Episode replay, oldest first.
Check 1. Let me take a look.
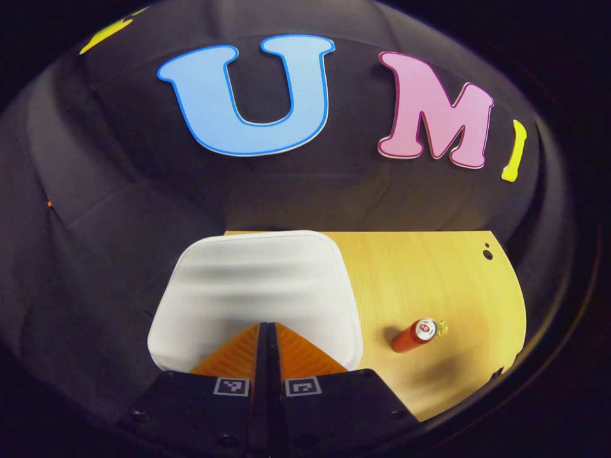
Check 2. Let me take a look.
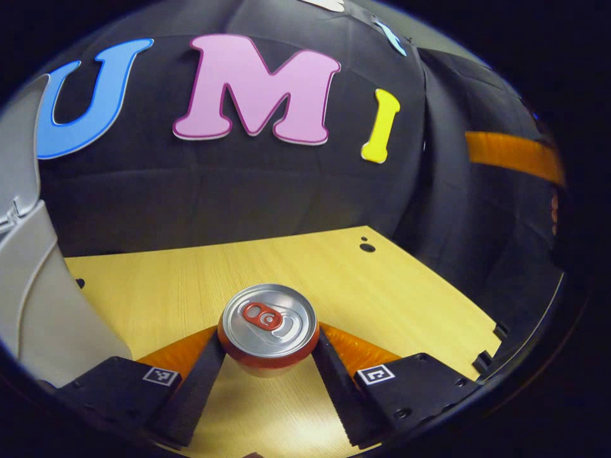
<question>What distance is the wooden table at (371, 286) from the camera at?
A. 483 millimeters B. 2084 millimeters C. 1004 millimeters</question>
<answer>A.</answer>
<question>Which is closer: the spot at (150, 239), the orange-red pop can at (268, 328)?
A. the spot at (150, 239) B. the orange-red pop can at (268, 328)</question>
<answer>B.</answer>
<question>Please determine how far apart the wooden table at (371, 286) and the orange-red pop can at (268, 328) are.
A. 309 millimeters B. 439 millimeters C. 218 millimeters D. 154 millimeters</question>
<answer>B.</answer>
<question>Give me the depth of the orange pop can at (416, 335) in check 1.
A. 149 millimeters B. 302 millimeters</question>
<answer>B.</answer>
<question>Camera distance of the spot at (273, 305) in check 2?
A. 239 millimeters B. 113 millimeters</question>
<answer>B.</answer>
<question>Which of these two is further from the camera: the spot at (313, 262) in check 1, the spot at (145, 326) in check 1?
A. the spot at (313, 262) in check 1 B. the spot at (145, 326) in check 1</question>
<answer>B.</answer>
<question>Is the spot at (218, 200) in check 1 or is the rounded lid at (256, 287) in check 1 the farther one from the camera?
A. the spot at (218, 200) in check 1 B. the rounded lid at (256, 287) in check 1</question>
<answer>A.</answer>
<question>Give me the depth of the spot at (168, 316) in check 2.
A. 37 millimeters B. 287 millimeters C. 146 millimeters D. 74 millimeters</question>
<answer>B.</answer>
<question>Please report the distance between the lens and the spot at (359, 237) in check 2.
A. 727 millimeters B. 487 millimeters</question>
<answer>A.</answer>
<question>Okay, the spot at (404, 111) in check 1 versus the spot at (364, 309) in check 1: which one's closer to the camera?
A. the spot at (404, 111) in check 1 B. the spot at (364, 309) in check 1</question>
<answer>A.</answer>
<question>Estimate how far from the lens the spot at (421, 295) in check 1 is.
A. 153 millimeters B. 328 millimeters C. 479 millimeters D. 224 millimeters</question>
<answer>C.</answer>
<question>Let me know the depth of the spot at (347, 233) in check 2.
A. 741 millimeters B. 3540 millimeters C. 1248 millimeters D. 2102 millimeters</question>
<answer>A.</answer>
